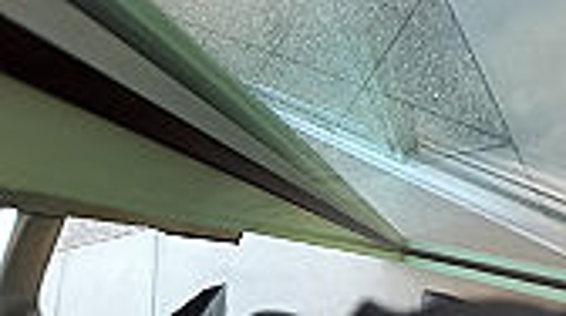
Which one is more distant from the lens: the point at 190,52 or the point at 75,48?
The point at 190,52
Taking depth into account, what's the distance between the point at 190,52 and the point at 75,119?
6.5cm
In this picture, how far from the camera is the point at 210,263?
131.8cm
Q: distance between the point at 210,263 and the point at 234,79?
127.0cm
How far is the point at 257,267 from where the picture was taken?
124.8cm
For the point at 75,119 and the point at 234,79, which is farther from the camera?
The point at 234,79
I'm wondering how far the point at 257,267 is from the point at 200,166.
116.5cm
